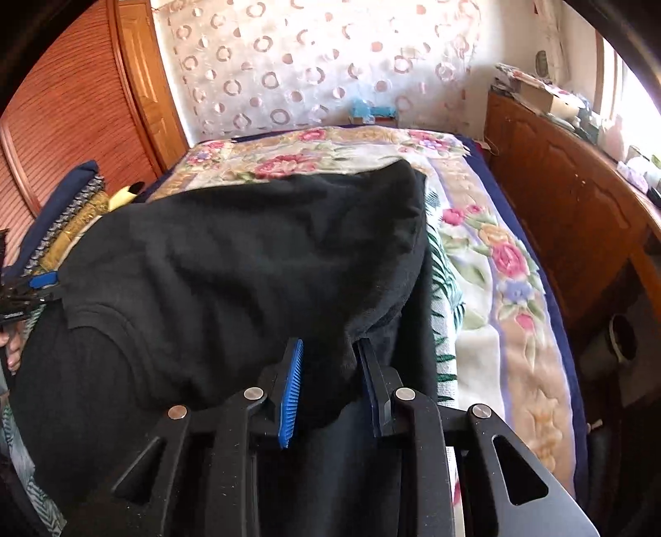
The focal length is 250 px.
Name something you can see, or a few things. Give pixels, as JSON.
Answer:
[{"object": "wooden cabinet", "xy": [558, 198]}, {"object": "wooden wardrobe", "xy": [62, 124]}]

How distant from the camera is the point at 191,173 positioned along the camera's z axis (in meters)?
1.04

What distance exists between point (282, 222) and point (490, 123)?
6.224 feet

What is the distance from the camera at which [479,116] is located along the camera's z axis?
1331mm

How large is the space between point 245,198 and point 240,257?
0.07 m

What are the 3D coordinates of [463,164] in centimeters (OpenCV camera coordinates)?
(55.7, -48.3, 87.8)

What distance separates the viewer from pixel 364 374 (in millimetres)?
89

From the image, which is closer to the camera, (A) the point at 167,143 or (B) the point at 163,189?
(B) the point at 163,189

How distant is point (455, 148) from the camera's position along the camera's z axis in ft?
3.17

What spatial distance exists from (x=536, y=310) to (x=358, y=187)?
0.47 meters

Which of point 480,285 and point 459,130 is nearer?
point 480,285

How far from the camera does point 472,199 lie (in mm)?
711

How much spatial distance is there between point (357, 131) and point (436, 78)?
850 millimetres

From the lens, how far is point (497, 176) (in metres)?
1.35

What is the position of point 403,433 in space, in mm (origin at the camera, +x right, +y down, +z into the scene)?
(22, 44, 63)

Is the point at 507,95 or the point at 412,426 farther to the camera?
the point at 507,95

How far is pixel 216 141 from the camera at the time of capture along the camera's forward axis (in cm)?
121.7

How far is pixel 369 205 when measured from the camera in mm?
191
